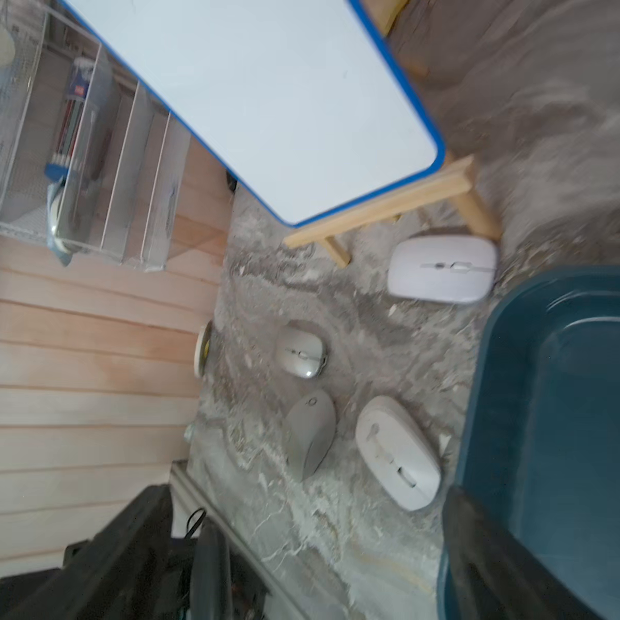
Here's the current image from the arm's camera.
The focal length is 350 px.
How far forward of the tool tip is the oval white mouse, along the tool axis?
Around 16.4 cm forward.
Determine whether the oval white mouse is positioned to the right of the gripper in the frame. (Y/N)
Y
